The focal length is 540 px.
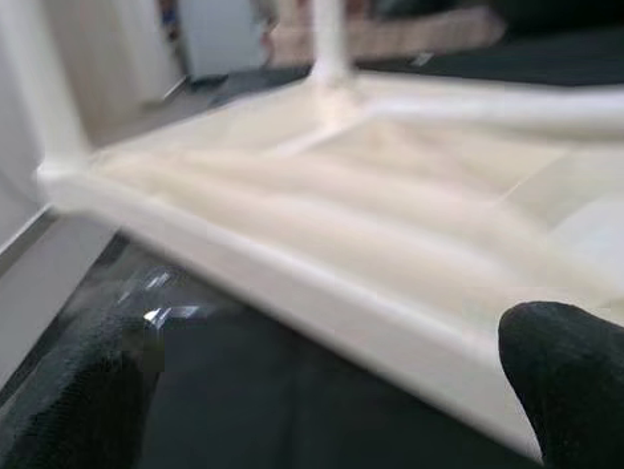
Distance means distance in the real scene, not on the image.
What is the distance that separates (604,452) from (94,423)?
0.223ft

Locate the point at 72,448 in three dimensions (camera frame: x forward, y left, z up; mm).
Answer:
(64, 29, -26)

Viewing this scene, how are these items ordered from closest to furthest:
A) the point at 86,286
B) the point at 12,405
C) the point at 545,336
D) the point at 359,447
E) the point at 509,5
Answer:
the point at 12,405, the point at 545,336, the point at 359,447, the point at 86,286, the point at 509,5

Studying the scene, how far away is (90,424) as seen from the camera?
0.226 feet

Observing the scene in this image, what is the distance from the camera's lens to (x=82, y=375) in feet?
0.24

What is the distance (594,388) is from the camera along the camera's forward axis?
0.245ft

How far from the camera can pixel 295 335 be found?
292 mm

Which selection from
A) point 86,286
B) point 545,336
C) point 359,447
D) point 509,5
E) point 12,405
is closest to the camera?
point 12,405

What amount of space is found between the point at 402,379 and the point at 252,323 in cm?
9.6

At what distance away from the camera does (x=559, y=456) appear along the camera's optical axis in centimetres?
8.2

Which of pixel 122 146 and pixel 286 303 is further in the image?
pixel 122 146

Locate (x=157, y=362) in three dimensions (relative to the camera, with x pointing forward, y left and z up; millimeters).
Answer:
(95, 28, -23)

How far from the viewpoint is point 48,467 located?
0.06m

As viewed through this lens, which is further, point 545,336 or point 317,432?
point 317,432

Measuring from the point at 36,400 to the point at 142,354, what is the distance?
0.87 inches

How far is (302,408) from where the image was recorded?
248 millimetres

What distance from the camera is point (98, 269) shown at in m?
0.38

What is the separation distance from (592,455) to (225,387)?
21.3 centimetres

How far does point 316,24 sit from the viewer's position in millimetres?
564

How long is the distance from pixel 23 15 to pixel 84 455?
14.83 inches

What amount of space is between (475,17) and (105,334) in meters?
1.23

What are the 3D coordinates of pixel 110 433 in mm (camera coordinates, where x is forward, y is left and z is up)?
(74, 28, -28)

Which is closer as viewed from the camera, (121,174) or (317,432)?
(317,432)
